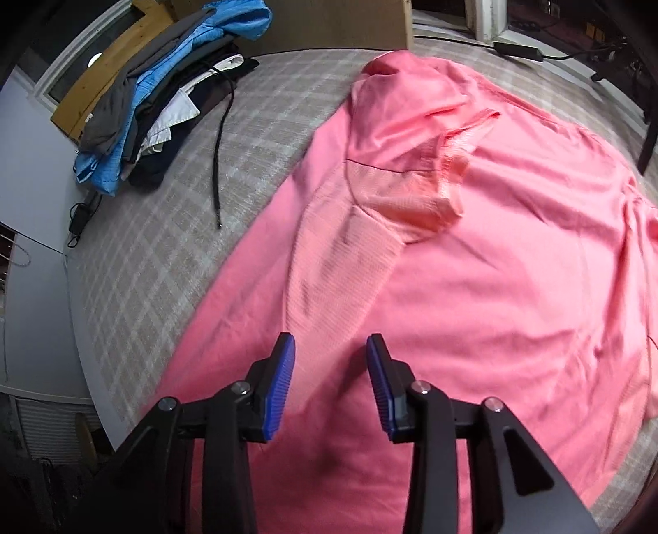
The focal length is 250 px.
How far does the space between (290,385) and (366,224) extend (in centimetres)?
10.1

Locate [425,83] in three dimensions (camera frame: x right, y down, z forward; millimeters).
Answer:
(87, -170, 170)

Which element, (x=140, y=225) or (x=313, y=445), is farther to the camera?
(x=140, y=225)

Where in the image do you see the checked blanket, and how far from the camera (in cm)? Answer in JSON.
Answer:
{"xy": [164, 229], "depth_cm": 24.5}

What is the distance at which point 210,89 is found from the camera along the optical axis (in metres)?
0.28

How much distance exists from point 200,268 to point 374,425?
0.18 metres

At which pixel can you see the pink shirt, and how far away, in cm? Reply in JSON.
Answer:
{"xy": [493, 287], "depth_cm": 11.4}

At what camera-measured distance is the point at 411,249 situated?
5.28 inches

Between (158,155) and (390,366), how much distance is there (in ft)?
1.18

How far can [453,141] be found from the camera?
14.6cm

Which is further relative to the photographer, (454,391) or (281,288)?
(281,288)

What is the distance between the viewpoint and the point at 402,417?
0.07 m

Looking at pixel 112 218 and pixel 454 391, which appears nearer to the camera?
pixel 454 391

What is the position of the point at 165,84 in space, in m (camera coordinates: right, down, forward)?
(-0.214, -0.248, 0.212)

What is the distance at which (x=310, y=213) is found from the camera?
0.527ft

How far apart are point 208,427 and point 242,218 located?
177mm

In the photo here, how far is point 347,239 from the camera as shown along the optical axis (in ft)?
0.48

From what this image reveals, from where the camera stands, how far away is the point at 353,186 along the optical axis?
157 mm

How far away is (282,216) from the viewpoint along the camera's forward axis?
16.7cm
